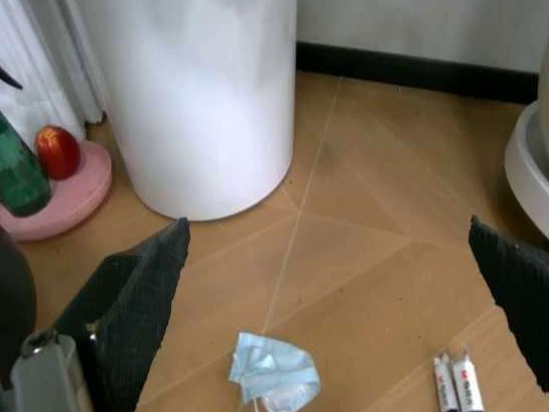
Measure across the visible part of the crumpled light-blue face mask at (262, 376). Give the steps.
Physical size ≈ 10.8 cm
Endpoints: (232, 354), (303, 406)
Apparent size = √((303 − 232)² + (406 − 354)²) = 88 px
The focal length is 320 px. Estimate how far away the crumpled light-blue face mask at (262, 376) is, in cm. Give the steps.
Depth = focal length × physical size ÷ apparent size = 320 × 10.8 ÷ 88 = 39.3 cm
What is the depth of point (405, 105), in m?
0.81
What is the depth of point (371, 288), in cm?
51.1
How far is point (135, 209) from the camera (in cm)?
61.5
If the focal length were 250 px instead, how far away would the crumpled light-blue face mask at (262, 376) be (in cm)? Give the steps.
Depth = focal length × physical size ÷ apparent size = 250 × 10.8 ÷ 88 = 30.7 cm
